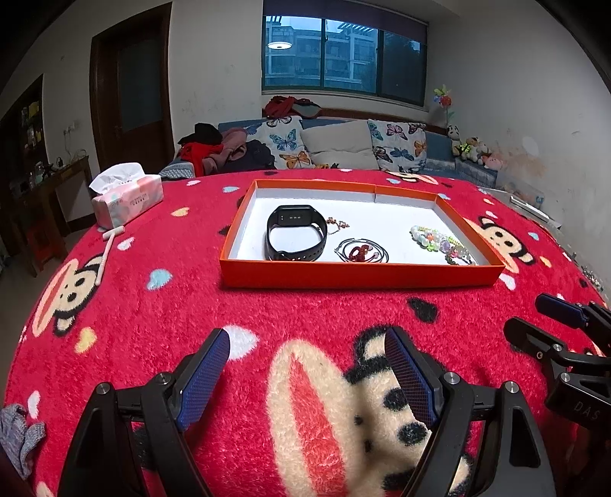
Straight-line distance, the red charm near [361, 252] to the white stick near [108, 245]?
~34.6 cm
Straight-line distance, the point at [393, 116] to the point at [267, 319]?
~298.1 cm
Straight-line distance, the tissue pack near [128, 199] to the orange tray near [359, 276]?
~36.9 cm
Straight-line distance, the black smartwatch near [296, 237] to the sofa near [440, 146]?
~240.9 cm
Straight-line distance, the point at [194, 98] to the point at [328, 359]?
~215.5 cm
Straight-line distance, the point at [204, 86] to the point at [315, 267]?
~208.7 cm
